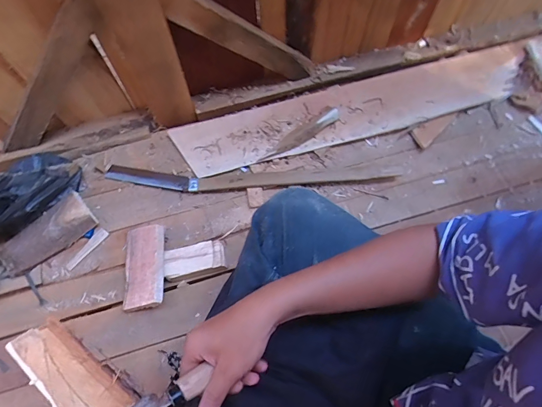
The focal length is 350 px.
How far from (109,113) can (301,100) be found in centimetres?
42.3

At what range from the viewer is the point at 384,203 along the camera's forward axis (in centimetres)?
70.2

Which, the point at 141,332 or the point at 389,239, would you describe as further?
the point at 141,332

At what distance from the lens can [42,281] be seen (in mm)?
658

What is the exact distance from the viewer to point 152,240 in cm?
63.6

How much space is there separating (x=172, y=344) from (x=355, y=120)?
1.900 ft

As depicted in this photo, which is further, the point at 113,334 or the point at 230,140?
the point at 230,140

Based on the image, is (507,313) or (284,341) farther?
(284,341)

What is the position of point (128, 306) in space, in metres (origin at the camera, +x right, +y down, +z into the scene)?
(-0.250, 0.180, 0.613)

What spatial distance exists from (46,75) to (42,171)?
0.672 ft

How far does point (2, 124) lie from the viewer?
0.710 m

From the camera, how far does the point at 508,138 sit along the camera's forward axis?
0.759m

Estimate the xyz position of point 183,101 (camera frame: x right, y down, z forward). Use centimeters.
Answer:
(-18.9, -21.9, 75.7)

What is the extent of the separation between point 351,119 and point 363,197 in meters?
0.178

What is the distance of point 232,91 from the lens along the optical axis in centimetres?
79.0

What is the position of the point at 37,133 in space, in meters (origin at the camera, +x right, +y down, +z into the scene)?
(-0.469, -0.141, 0.703)

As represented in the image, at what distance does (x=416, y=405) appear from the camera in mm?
380

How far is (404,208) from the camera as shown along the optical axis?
0.698 meters

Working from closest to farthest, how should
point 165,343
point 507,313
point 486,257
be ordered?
point 507,313, point 486,257, point 165,343

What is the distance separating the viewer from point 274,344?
1.279ft

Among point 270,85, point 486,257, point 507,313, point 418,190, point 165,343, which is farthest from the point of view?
point 270,85

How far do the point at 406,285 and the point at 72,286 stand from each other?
593 mm

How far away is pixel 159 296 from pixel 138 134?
0.378 m
